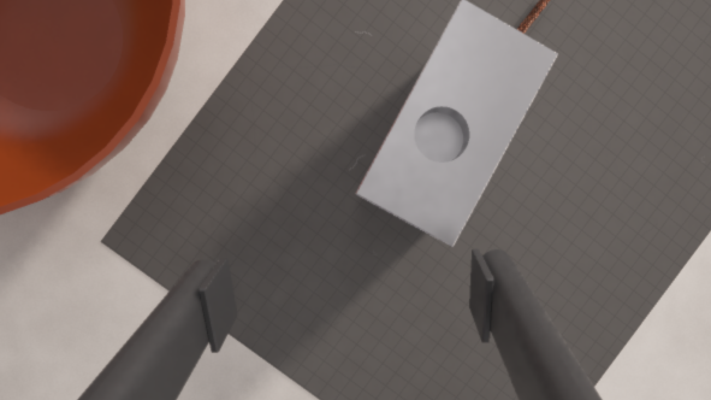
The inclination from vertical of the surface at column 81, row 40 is 90 degrees.
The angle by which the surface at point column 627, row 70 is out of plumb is 90 degrees.
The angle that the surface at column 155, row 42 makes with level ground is 40 degrees.
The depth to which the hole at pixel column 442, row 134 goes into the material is 0.4 inches.
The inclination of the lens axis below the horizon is 89 degrees.
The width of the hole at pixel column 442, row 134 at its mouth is 0.9 inches.
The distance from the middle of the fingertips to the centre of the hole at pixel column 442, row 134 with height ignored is 2.4 inches.
